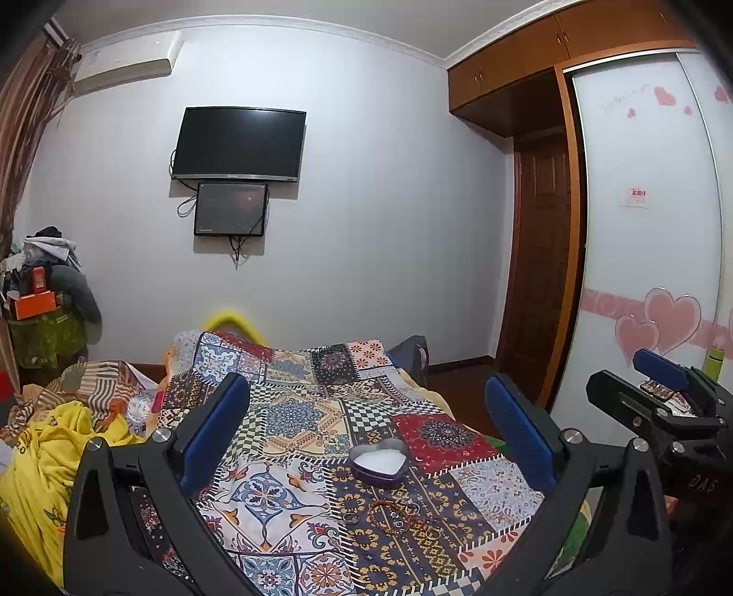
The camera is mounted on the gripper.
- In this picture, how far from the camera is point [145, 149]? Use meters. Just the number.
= 1.08
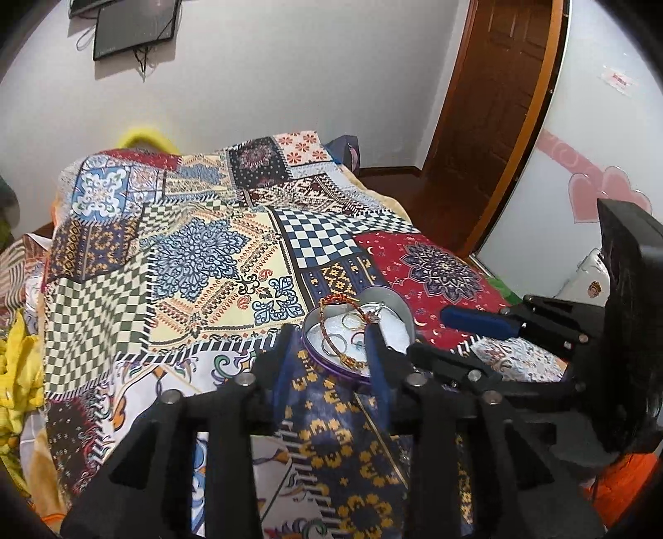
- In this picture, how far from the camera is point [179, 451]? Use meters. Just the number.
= 0.05
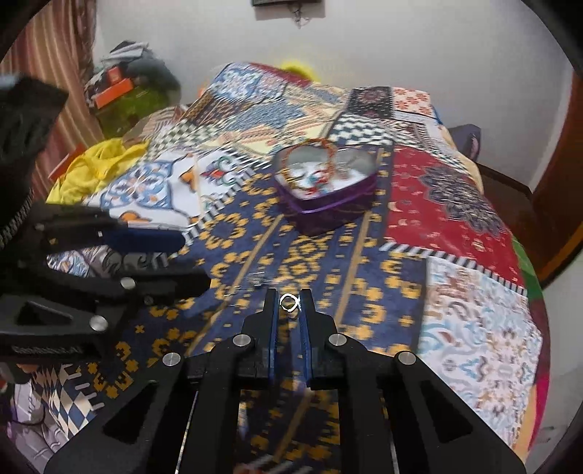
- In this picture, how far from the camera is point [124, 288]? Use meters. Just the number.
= 0.08
